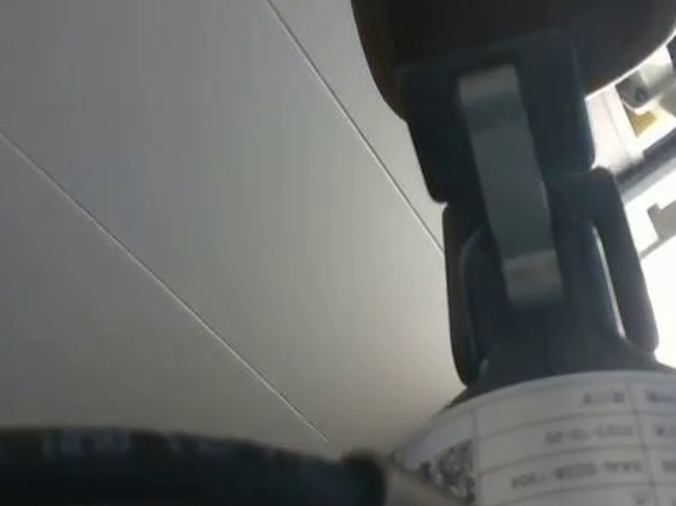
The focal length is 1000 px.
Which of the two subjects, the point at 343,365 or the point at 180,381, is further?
the point at 343,365

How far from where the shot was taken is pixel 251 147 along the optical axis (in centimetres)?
163.7

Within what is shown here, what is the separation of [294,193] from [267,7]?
0.349 meters

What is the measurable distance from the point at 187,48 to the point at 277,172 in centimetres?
28.3

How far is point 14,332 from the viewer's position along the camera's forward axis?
1.683 m

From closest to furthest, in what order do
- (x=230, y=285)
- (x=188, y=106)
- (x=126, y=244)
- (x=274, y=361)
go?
(x=188, y=106)
(x=126, y=244)
(x=230, y=285)
(x=274, y=361)

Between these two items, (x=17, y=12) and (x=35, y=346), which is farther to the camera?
(x=35, y=346)

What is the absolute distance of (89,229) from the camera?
1.619 metres

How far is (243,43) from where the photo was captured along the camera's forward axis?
152.0cm

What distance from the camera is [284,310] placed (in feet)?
6.198

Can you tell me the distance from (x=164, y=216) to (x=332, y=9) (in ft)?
1.431

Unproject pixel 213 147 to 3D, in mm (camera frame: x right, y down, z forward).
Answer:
(-199, -169, 1611)

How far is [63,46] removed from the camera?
4.674 feet

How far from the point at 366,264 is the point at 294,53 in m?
0.483

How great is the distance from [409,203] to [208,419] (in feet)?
1.922

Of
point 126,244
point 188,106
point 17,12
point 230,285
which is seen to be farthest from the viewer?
point 230,285

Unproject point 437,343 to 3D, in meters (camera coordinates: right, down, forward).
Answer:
(0.209, 0.190, 2.093)

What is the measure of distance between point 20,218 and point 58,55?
0.276 m

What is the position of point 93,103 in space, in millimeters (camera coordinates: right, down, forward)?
(-358, -220, 1489)

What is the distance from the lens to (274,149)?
1.654 metres

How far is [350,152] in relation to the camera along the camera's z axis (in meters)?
1.716

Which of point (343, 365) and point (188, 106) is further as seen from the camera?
point (343, 365)

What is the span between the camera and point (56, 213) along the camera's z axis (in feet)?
5.178
